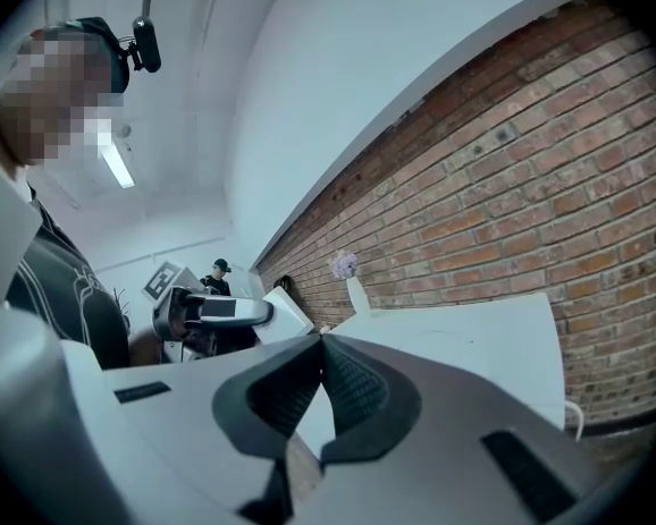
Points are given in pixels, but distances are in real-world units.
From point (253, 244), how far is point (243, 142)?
114.5 cm

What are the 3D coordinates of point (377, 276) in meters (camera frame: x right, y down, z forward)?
(0.238, 0.067, 0.812)

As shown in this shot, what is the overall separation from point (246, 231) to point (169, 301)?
2.138 metres

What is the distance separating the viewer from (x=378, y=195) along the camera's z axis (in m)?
0.681

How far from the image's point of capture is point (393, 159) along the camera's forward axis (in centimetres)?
57.3

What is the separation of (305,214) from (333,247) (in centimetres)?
32.8

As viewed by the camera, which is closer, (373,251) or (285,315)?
(285,315)

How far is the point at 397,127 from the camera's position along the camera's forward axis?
50.6cm

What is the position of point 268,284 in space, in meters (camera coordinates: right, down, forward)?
(-0.877, 0.325, 2.437)

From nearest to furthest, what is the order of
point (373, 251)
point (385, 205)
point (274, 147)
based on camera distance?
point (385, 205)
point (373, 251)
point (274, 147)

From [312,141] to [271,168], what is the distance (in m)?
0.508

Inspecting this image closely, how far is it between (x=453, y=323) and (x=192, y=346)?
2.057ft

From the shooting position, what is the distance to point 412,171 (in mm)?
537

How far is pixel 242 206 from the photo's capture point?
1940 millimetres

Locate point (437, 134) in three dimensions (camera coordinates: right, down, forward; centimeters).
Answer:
(36.3, -41.0, 42.0)

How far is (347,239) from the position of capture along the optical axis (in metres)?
0.903

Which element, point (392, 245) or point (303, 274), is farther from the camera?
point (303, 274)

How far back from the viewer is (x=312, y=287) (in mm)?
1368

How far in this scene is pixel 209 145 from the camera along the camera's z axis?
1.734 meters

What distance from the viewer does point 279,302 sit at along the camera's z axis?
188mm

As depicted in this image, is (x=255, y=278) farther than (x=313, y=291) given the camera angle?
Yes

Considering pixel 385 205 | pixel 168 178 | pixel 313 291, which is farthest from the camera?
pixel 168 178

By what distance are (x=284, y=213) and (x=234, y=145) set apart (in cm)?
153.1
